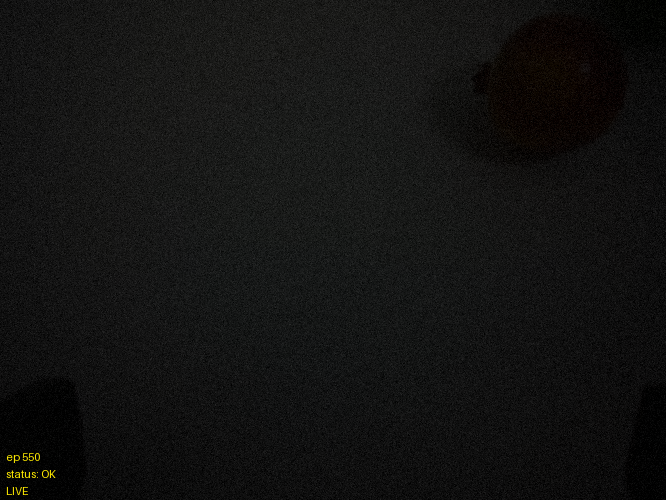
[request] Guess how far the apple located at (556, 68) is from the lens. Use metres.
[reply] Looks like 0.388 m.
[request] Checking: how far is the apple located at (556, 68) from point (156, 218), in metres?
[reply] It's about 0.256 m.
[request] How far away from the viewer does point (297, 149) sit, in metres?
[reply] Approximately 0.452 m.
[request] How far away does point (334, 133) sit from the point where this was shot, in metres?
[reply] Point (334, 133) sits about 0.458 m away.
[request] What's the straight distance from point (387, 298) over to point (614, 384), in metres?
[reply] Best guess: 0.129 m.
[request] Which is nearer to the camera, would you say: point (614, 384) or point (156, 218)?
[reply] It looks like point (614, 384) is nearer.
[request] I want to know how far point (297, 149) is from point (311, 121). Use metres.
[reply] Straight line: 0.025 m.
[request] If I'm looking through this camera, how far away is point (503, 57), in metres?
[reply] Roughly 0.405 m.
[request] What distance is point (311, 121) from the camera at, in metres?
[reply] Estimated at 0.462 m.
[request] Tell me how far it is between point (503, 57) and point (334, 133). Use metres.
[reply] I get 0.118 m.
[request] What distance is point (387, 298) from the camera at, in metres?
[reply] Somewhere near 0.396 m.
